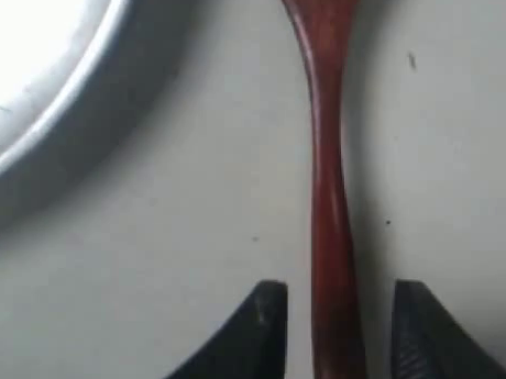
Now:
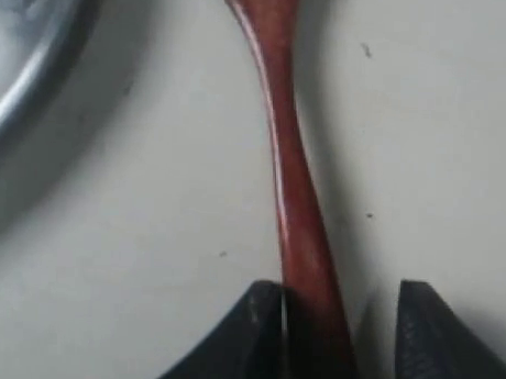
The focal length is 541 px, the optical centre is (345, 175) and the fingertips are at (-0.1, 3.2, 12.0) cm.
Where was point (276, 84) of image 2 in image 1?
[325, 98]
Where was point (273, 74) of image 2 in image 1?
[323, 87]
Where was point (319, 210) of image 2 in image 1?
[348, 219]
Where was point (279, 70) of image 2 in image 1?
[329, 86]
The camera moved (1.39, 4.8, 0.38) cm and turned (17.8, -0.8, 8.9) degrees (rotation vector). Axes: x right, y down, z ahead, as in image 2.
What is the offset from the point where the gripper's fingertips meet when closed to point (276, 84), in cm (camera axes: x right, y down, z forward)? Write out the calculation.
In image 1: (325, 98)
Lens distortion: small
With the camera's turn undone = (325, 98) rotated by (-17.8, 0.8, -8.9) degrees = (334, 270)
Disparity in y = 270 - 84 = 186 px
Pixels from centre = 270 - 175 = 95 px
Depth = (focal length * move down - pixels from centre * move ahead) / disparity = (541 * 4.8 - 95 * 0.38) / 186 = (2596.8 - 36.1) / 186 = 2560.7 / 186 = 13.8 cm
Right of the camera = (x - centre x) * depth / focal length = (276 - 345) * 13.8 / 541 = -1.8 cm
Down from the camera = (y - centre y) * depth / focal length = (84 - 175) * 13.8 / 541 = -2.3 cm
Offset = (right, down, depth) - fingertips = (-1.8, -2.3, 13.8) - (-0.1, 3.2, 12.0) = (-1.7, -5.5, 1.8) cm
Between the fingers? no
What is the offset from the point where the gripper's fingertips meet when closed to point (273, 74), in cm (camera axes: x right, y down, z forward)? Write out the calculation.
In image 1: (323, 87)
Lens distortion: small
With the camera's turn undone = (323, 87) rotated by (-17.8, 0.8, -8.9) degrees = (330, 260)
Disparity in y = 260 - 74 = 186 px
Pixels from centre = 260 - 175 = 85 px
Depth = (focal length * move down - pixels from centre * move ahead) / disparity = (541 * 4.8 - 85 * 0.38) / 186 = (2596.8 - 32.3) / 186 = 2564.5 / 186 = 13.8 cm
Right of the camera = (x - centre x) * depth / focal length = (273 - 345) * 13.8 / 541 = -1.8 cm
Down from the camera = (y - centre y) * depth / focal length = (74 - 175) * 13.8 / 541 = -2.6 cm
Offset = (right, down, depth) - fingertips = (-1.8, -2.6, 13.8) - (-0.1, 3.2, 12.0) = (-1.7, -5.8, 1.8) cm
Between the fingers? no
